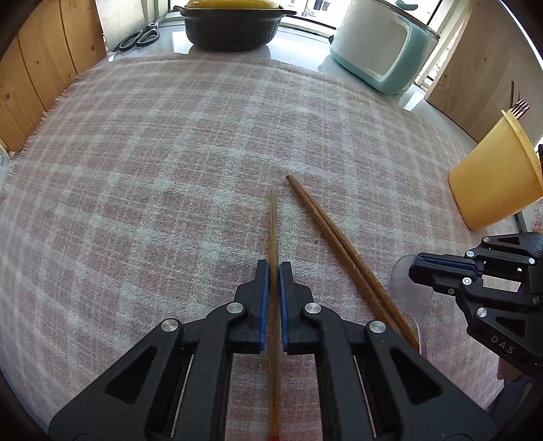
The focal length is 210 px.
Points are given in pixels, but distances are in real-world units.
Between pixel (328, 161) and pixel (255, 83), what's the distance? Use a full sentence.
Pixel (255, 83) lies at a distance from pixel (328, 161) of about 12.6 cm.
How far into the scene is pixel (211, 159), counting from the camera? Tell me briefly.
Judging by eye, pixel (211, 159) is 15.4 cm from the camera.
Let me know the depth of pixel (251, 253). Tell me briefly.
In camera coordinates, pixel (251, 253) has a depth of 13.2 cm.
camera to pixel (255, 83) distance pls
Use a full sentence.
From the viewpoint of this photo, pixel (255, 83) is 20.4 cm away.
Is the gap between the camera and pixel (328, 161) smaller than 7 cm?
nope
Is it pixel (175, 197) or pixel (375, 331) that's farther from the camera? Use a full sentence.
Given pixel (175, 197) and pixel (375, 331), the farther one from the lens is pixel (175, 197).
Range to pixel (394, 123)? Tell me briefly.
The z-distance from the camera to pixel (394, 123) is 22.9 cm.
